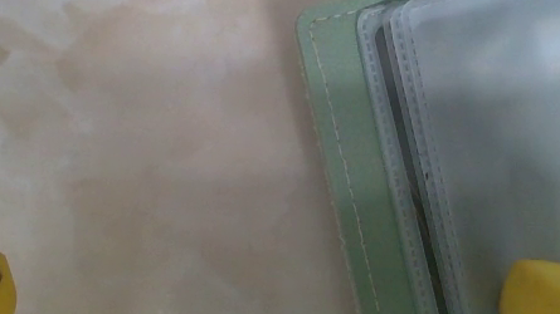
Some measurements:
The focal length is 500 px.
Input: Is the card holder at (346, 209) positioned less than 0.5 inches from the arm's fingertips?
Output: no
